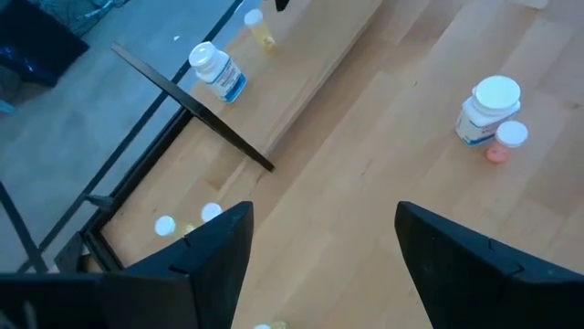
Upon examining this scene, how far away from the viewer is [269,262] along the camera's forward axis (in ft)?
1.309

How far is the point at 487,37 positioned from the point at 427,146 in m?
0.184

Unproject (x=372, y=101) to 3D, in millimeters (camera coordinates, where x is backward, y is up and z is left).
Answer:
(-430, 95, -114)

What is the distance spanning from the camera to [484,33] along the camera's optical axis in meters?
0.411

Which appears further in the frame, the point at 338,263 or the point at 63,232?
the point at 63,232

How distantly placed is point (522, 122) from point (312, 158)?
26.5 centimetres

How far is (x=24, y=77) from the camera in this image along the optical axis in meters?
2.317

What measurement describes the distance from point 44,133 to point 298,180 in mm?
2524

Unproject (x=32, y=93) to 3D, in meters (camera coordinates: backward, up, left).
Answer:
(-2.390, 0.600, 2.144)

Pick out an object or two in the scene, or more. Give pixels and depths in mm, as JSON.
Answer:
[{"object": "white bottle", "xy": [490, 109], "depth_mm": 299}]

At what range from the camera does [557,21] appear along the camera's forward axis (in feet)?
1.259

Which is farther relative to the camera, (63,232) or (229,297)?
(63,232)

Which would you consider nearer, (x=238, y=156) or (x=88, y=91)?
(x=238, y=156)

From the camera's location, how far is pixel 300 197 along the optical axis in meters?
0.417

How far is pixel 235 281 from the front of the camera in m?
0.093

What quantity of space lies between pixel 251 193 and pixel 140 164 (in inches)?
8.68

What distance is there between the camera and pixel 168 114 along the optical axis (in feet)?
5.768

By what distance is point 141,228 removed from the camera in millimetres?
488
